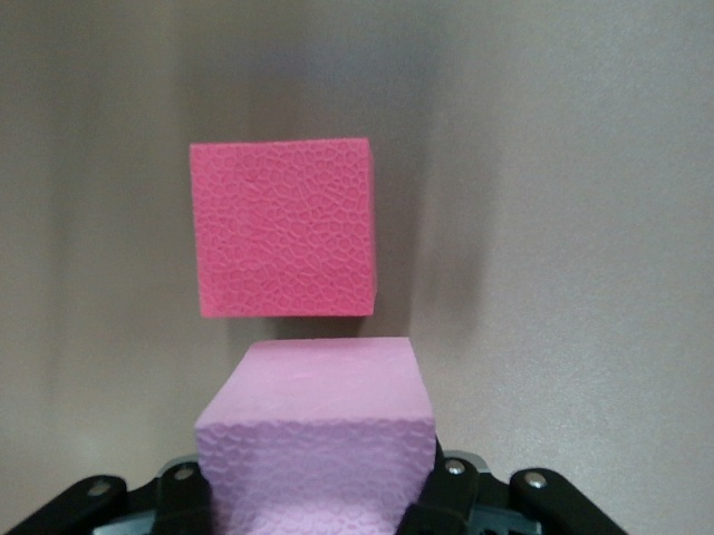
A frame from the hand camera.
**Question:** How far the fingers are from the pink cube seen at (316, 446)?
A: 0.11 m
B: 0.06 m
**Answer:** B: 0.06 m

